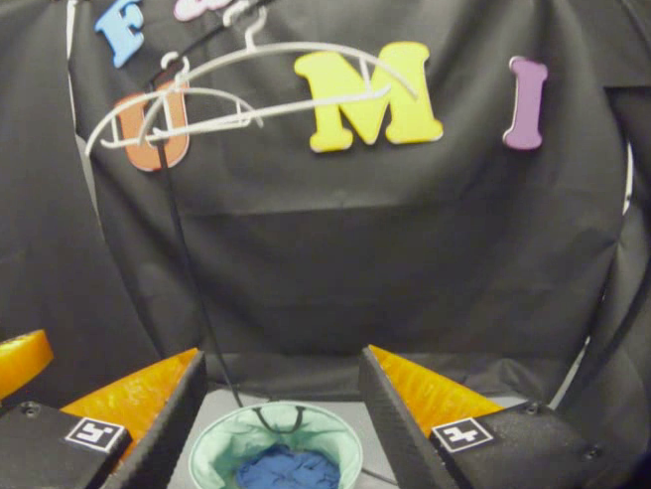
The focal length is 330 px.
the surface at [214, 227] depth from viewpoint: 36.4 inches
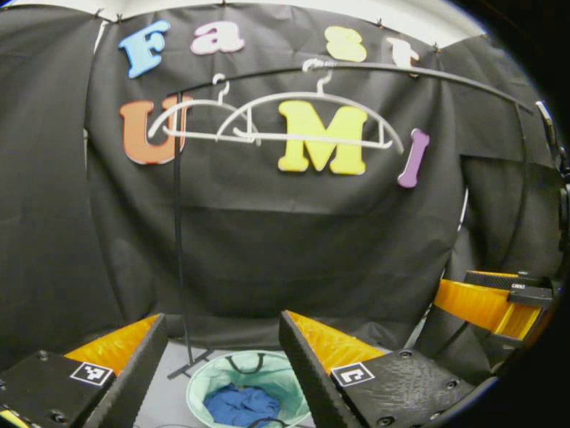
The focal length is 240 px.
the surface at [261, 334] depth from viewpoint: 40.1 inches
